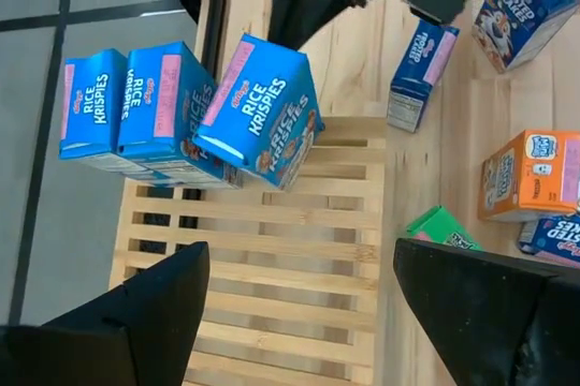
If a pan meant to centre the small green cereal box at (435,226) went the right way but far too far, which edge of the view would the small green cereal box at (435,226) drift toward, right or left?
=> left
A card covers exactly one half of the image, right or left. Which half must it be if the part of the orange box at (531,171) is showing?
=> left
